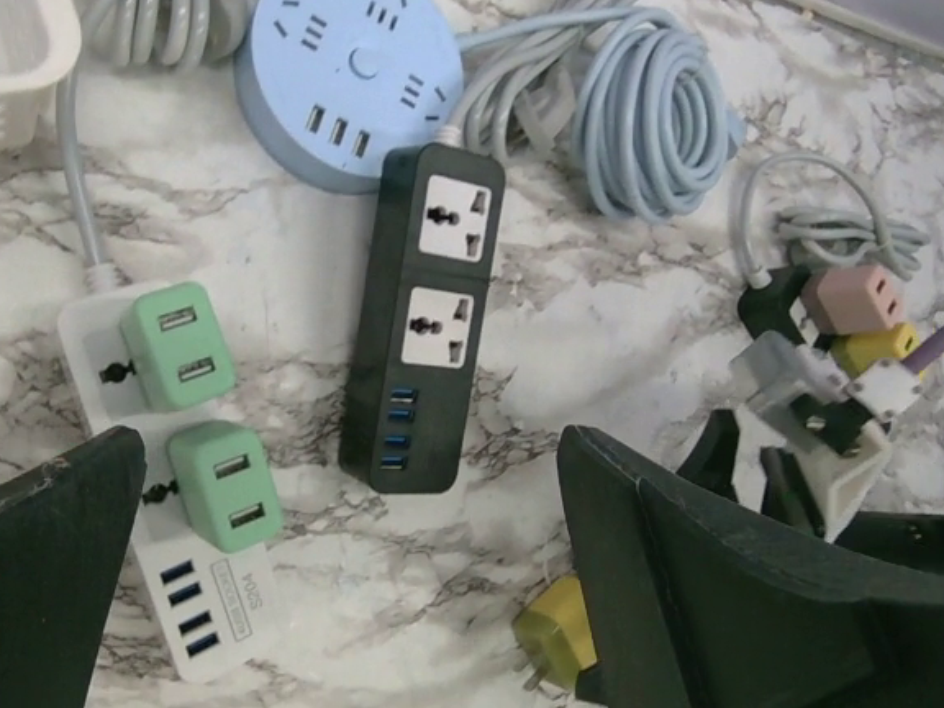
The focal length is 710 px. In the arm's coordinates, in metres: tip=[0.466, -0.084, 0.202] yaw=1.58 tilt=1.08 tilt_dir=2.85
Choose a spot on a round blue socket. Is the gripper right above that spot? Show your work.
Round blue socket: pixel (351, 66)
Where the gripper would land: (215, 443)
Error right in the image ~ 0.069 m
Error up in the image ~ 0.173 m
Image right, in the arm's axes = (cos(yaw), sin(yaw)) = (cos(1.58), sin(1.58)) = (-0.009, 1.000)
Image up, in the arm's axes = (-sin(yaw), cos(yaw)) = (-1.000, -0.009)
Move = error right * image right + error up * image up = 0.069 * (-0.009, 1.000) + 0.173 * (-1.000, -0.009) = (-0.174, 0.067) m
Target = tip + move = (0.466, -0.084) + (-0.174, 0.067) = (0.292, -0.017) m
Distance to move = sqrt((-0.174)**2 + 0.067**2) = 0.186 m
Lined up (within 0.02 m)? 0.186 >= 0.02, so no
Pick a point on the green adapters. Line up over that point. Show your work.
Green adapters: pixel (179, 344)
Where the gripper would land: (215, 443)
Error right in the image ~ -0.014 m
Error up in the image ~ 0.033 m
Image right, in the arm's axes = (cos(yaw), sin(yaw)) = (cos(1.58), sin(1.58)) = (-0.009, 1.000)
Image up, in the arm's axes = (-sin(yaw), cos(yaw)) = (-1.000, -0.009)
Move = error right * image right + error up * image up = -0.014 * (-0.009, 1.000) + 0.033 * (-1.000, -0.009) = (-0.033, -0.014) m
Target = tip + move = (0.466, -0.084) + (-0.033, -0.014) = (0.433, -0.098) m
Distance to move = sqrt((-0.033)**2 + (-0.014)**2) = 0.036 m
Lined up before the move (within 0.02 m)? 0.036 >= 0.02, so no
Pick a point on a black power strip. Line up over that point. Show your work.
Black power strip: pixel (420, 322)
Where the gripper would land: (215, 443)
Error right in the image ~ 0.102 m
Error up in the image ~ 0.055 m
Image right, in the arm's axes = (cos(yaw), sin(yaw)) = (cos(1.58), sin(1.58)) = (-0.009, 1.000)
Image up, in the arm's axes = (-sin(yaw), cos(yaw)) = (-1.000, -0.009)
Move = error right * image right + error up * image up = 0.102 * (-0.009, 1.000) + 0.055 * (-1.000, -0.009) = (-0.056, 0.102) m
Target = tip + move = (0.466, -0.084) + (-0.056, 0.102) = (0.410, 0.018) m
Distance to move = sqrt((-0.056)**2 + 0.102**2) = 0.116 m
Lined up before the move (within 0.02 m)? 0.116 >= 0.02, so no
